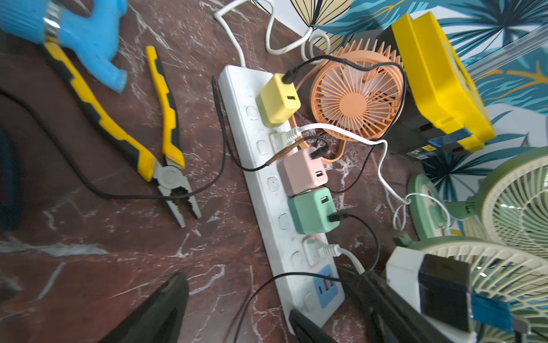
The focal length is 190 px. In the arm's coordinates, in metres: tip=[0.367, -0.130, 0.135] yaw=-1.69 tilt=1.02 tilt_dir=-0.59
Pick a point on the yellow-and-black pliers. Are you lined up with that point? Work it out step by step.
Yellow-and-black pliers: pixel (169, 175)
Where the gripper would land, going straight down: (199, 267)
Gap right in the image: about -0.043 m
Gap up in the image: about 0.074 m
Image right, in the arm's axes = (cos(yaw), sin(yaw)) = (cos(-1.69), sin(-1.69)) = (-0.119, -0.993)
Image up, in the arm's axes = (-sin(yaw), cos(yaw)) = (0.993, -0.119)
Move = gap right * image right + gap up * image up = -0.043 * (-0.119, -0.993) + 0.074 * (0.993, -0.119) = (0.079, 0.034) m
New position = tip + move = (0.367, -0.130) + (0.079, 0.034) = (0.446, -0.096) m
Length of the move = sqrt(0.079^2 + 0.034^2) = 0.086 m
Lined up (within 0.02 m)? 0.086 >= 0.02, so no
